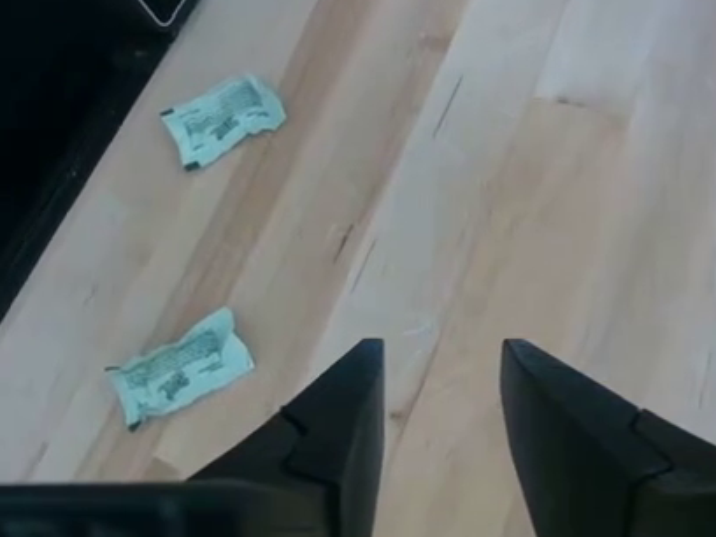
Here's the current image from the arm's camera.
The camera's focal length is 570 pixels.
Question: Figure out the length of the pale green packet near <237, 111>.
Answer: 5.1 centimetres end to end.

